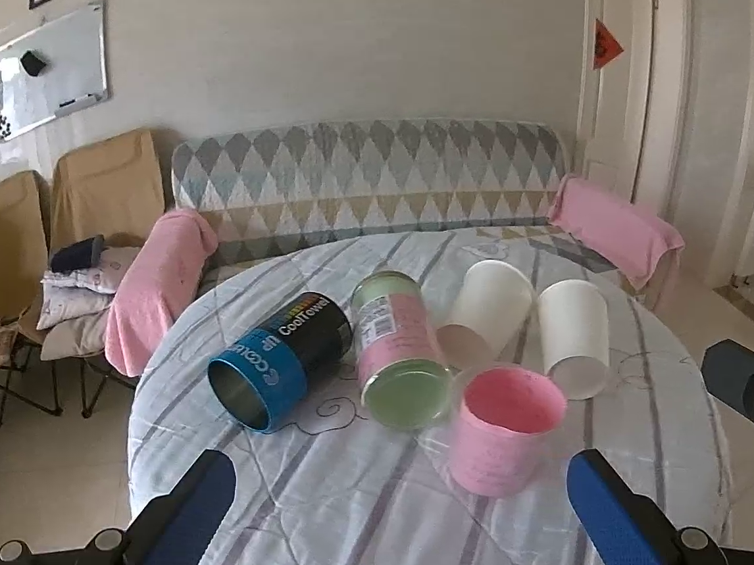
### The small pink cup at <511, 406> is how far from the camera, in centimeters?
Roughly 24.3 centimeters.

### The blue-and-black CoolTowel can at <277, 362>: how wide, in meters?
Roughly 0.060 meters.

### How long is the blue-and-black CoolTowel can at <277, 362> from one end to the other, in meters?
close to 0.121 meters

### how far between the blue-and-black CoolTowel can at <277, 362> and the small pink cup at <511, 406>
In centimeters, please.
15.8 centimeters or so.

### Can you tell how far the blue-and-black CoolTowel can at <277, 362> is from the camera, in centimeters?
About 27.0 centimeters from the camera.

